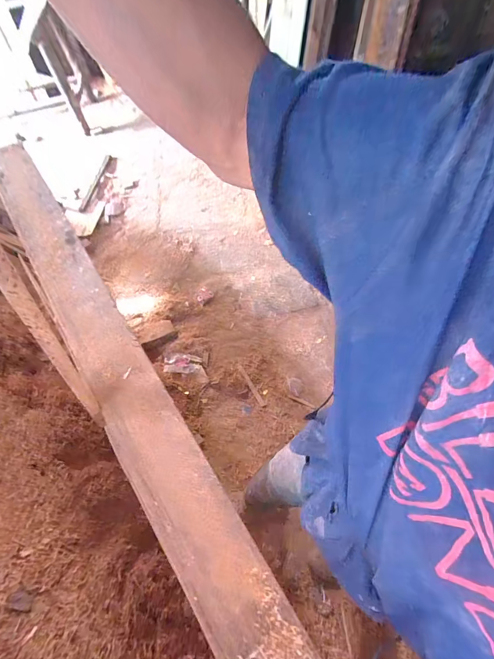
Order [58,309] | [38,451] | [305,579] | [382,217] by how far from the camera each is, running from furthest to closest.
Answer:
[305,579], [38,451], [58,309], [382,217]

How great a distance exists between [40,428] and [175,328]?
756mm

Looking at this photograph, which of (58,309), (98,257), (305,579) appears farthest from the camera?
(98,257)

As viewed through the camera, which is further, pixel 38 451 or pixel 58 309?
pixel 38 451

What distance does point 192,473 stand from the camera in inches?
22.91

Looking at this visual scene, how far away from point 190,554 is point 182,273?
1506 millimetres

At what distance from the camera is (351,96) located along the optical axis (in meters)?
0.232

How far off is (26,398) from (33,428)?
0.178 metres

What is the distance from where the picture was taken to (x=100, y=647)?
61.9cm

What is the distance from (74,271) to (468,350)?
2.970 ft

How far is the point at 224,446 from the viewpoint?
1330mm

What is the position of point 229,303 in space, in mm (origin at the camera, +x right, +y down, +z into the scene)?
(-90, -99, 1752)

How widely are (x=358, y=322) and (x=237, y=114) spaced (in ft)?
0.572

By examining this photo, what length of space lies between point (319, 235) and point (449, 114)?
9.7 centimetres

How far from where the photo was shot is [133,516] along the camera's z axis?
949 millimetres

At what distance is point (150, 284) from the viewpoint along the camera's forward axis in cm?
180.6

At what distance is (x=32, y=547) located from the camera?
0.709m

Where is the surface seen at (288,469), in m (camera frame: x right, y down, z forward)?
(0.078, 0.270, 0.597)

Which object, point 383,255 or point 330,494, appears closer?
point 383,255

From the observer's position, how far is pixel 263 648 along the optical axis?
1.403ft

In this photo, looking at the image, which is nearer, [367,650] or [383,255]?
[383,255]

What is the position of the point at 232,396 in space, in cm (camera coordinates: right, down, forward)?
(-6.4, 31.8, 146.8)

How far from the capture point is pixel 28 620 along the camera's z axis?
59.1 cm
